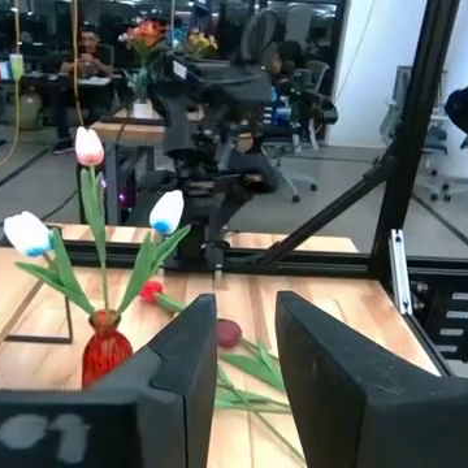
Which side of the frame, right or left, would you cut away to lose the red vase at [109, 350] while keeping the white tulip at [25, 229]? Answer in JSON. Answer: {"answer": "right"}
If the gripper and the white tulip at [25, 229] were listed in the camera's left-to-right order, would the white tulip at [25, 229] come first? Answer in JSON. Answer: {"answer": "yes"}
Which image half, right or left, should the arm drop a lid in so it shares a side with the red vase at [109, 350]? Answer in JSON. Answer: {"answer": "left"}
